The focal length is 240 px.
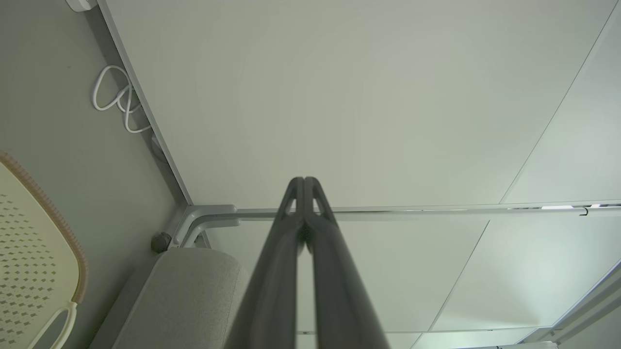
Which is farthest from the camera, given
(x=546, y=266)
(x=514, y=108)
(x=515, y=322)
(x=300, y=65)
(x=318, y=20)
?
(x=515, y=322)

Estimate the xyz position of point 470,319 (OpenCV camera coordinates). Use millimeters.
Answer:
(981, 942, 1411)

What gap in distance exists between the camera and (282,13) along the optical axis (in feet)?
1.760

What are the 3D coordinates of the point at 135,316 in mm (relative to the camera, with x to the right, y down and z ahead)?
(-399, 342, 516)

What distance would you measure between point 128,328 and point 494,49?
1.086 meters

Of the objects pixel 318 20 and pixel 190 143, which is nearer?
pixel 318 20

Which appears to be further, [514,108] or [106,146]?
[514,108]

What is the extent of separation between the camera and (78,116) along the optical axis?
53.1cm

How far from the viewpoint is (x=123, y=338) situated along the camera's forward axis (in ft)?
1.570

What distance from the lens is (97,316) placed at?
0.539 metres

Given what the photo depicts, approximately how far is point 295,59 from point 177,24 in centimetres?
28.7

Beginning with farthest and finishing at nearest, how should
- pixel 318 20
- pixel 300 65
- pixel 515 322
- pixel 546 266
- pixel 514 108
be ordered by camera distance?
pixel 515 322, pixel 546 266, pixel 514 108, pixel 300 65, pixel 318 20

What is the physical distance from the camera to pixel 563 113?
2.229 ft

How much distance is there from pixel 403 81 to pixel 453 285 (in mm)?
1115

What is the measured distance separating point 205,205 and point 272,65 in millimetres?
586

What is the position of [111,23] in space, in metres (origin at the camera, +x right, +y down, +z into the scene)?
(-0.474, -0.341, 0.536)

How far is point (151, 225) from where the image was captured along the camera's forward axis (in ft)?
2.484

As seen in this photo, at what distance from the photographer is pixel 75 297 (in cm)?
35.8

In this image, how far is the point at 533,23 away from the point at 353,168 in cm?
59.0

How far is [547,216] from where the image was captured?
899mm

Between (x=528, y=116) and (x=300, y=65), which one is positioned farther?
(x=528, y=116)

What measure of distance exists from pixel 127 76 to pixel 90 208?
348 mm

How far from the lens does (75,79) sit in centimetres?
52.6
